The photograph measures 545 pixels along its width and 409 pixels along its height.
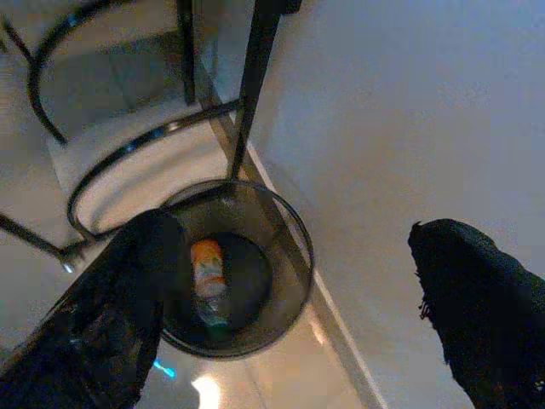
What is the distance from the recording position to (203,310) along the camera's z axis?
0.619 meters

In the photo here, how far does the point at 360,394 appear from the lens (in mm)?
710

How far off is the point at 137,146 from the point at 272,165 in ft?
0.777

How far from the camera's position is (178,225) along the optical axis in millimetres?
95

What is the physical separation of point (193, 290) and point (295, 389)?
0.301 m

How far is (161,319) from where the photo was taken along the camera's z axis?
7.8cm

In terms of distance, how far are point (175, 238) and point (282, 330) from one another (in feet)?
1.402

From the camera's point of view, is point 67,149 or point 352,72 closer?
point 352,72

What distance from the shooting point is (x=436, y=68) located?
0.849 feet

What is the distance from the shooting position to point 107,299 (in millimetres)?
64

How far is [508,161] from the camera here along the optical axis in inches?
9.36

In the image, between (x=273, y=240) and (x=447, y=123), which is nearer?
(x=447, y=123)

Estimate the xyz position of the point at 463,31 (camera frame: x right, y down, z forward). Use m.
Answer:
(0.127, -0.113, 0.230)

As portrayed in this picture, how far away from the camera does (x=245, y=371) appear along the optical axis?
68.7cm

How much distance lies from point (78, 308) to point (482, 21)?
0.264 m

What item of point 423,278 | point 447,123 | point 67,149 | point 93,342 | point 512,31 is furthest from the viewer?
point 67,149

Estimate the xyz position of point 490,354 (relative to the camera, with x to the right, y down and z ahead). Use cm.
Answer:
(4.2, 3.0, 6.7)

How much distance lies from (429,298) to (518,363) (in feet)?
0.095

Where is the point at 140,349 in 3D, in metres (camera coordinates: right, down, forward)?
(-0.027, 0.030, 0.070)

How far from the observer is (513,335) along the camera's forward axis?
6.2 centimetres

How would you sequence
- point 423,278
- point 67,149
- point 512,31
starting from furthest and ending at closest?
point 67,149
point 512,31
point 423,278

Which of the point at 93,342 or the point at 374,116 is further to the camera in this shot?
the point at 374,116

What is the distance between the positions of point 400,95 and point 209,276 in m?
0.465
